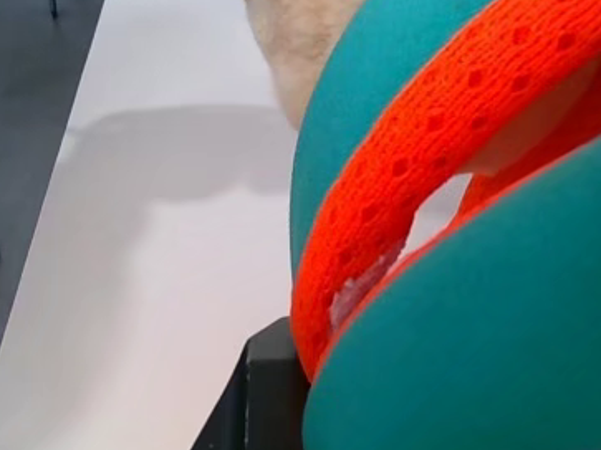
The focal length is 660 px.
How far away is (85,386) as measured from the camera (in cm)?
25.3

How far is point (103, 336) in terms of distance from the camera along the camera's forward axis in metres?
0.27

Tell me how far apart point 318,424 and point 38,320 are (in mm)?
250

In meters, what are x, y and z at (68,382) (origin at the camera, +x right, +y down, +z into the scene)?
(-0.093, 0.064, 0.254)

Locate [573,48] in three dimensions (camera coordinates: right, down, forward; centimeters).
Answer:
(2.2, -1.4, 5.5)

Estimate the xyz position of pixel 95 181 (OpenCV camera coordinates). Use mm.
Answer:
(-110, -23, 347)

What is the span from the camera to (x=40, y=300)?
28.6 centimetres

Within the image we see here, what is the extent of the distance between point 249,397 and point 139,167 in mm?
306

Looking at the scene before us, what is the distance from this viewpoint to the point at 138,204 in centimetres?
33.5

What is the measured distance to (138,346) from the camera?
26.9 cm

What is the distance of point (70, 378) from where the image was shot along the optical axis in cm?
25.6

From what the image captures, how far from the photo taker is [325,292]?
0.204 ft

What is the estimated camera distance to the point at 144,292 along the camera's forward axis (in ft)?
0.96

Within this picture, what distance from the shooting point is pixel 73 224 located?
32.2 cm

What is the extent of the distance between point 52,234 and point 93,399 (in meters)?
0.10

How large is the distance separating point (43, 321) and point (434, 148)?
0.844ft
